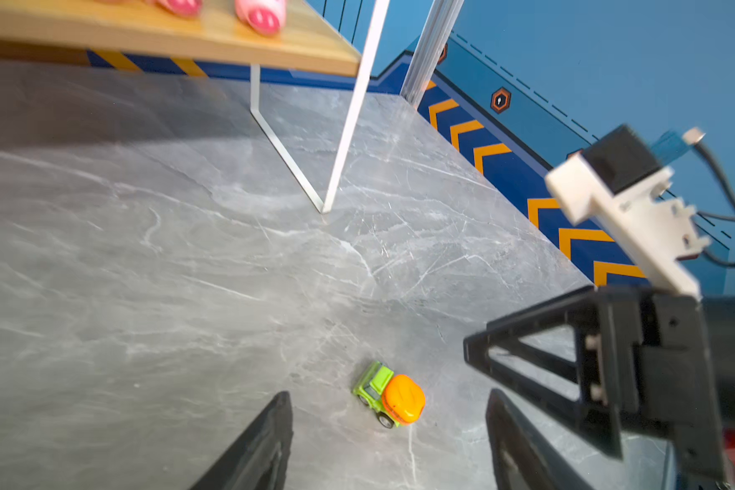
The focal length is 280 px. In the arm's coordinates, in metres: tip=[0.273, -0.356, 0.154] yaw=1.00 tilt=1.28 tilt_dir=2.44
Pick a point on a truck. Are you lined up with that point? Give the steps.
Truck: at (391, 395)
Where the gripper would land if lowered straight down: (308, 475)
Offset right in the image ≈ 0.045 m
Offset up in the image ≈ 0.042 m
Image right, in the arm's axes = (cos(yaw), sin(yaw)) = (cos(1.00), sin(1.00)) = (0.540, 0.841)
Image up, in the arm's axes = (-sin(yaw), cos(yaw)) = (-0.841, 0.540)
Move = offset right × image right + offset up × image up = 0.045 × (0.540, 0.841) + 0.042 × (-0.841, 0.540) = (-0.011, 0.061) m
Target = tip + move = (0.273, -0.356) + (-0.011, 0.061) = (0.262, -0.295) m
Distance to move = √((-0.011)² + 0.061²) = 0.062 m
Lined up (within 0.02 m)? 0.062 ≥ 0.02, so no
